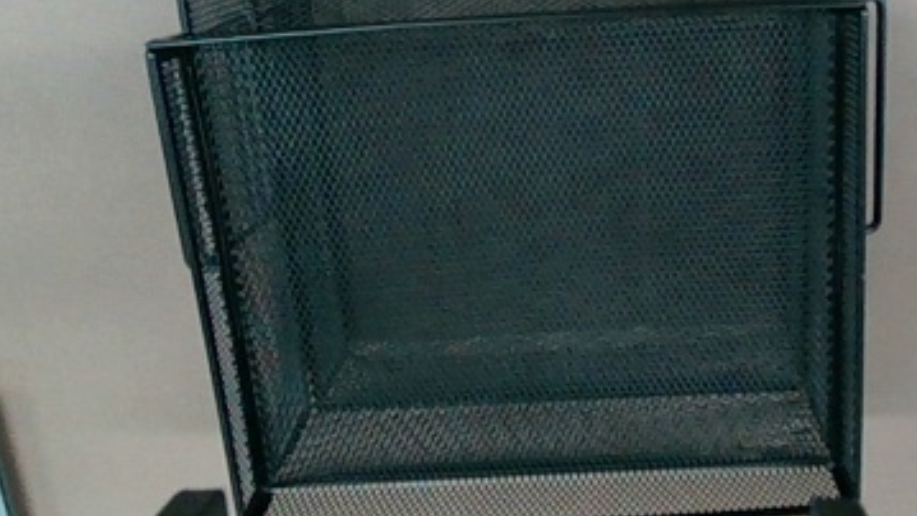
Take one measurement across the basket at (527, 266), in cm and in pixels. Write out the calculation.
True span ≈ 25.3 cm
Edge pixels: (197, 289), (861, 252)
Span in pixels = √((861 − 197)² + (289 − 252)²) = 665 px
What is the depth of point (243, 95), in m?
0.390
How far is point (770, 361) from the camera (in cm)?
51.3
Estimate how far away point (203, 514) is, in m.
0.140
